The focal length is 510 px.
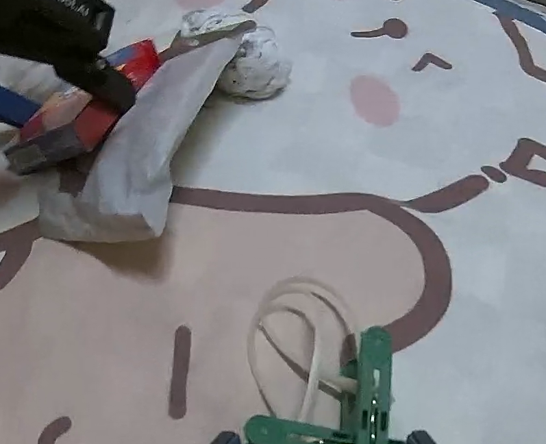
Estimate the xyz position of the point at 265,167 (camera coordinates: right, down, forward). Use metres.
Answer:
(-0.004, -0.027, 0.251)

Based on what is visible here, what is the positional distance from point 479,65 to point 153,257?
24.3cm

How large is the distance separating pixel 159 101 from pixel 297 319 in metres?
0.127

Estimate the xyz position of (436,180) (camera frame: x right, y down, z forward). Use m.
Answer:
(0.081, -0.023, 0.248)

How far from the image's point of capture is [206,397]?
16.9 centimetres

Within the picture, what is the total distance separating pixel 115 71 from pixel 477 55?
0.234 meters

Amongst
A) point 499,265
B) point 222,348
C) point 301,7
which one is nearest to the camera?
point 222,348

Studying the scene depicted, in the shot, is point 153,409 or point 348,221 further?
point 348,221

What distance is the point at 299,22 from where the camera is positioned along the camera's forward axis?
1.122 feet

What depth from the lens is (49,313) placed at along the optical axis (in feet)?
0.633

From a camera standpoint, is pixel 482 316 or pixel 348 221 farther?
pixel 348 221

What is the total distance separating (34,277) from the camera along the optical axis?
0.674 feet

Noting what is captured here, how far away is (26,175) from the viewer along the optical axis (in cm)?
25.3

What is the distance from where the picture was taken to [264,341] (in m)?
0.184

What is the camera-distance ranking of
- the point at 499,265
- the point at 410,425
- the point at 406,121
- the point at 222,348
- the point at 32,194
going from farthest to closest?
the point at 406,121
the point at 32,194
the point at 499,265
the point at 222,348
the point at 410,425

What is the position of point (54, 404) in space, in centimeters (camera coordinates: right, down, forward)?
(-8.2, 6.3, 16.6)

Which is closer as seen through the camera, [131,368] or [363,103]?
[131,368]

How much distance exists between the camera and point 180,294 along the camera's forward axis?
19.9cm

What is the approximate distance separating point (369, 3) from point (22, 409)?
1.104 ft

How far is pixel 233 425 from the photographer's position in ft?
0.531

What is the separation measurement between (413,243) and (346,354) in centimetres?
6.5

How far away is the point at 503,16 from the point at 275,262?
28.4cm

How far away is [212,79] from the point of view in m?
0.241
